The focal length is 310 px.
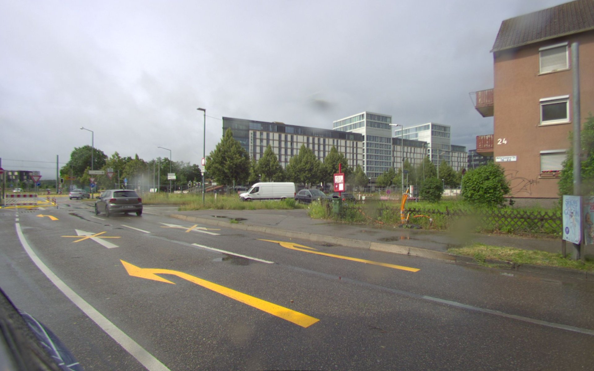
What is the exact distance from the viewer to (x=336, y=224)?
1268 centimetres

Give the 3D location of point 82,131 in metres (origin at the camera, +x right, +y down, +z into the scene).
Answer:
(-30.70, -7.50, 45.22)

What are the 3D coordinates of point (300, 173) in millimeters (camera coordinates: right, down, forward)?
(1965, -2725, 77287)

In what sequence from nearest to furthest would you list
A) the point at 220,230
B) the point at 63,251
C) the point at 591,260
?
the point at 591,260 → the point at 63,251 → the point at 220,230

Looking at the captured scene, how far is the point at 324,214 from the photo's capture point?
14.6 m

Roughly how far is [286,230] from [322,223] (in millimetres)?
3422

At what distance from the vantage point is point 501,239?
27.7ft

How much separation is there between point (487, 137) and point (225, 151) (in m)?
54.1

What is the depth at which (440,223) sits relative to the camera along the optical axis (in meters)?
10.2

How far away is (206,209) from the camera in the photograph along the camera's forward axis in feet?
71.2

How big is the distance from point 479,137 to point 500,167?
4850 mm

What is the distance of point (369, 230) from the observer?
12038mm

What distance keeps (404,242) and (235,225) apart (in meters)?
6.26

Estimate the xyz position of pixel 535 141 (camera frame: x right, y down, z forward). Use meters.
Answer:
(13.34, -2.31, 16.93)

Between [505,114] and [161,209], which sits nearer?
[505,114]

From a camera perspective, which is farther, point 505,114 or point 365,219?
point 505,114

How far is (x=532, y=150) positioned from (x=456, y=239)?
36.8 feet

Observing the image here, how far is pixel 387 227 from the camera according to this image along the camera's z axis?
11322 millimetres

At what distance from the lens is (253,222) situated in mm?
12939

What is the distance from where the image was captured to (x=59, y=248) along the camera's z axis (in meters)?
7.95

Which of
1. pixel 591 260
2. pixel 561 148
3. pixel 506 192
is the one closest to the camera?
pixel 591 260

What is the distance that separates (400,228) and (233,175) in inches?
2275

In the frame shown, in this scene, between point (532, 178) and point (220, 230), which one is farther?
point (532, 178)
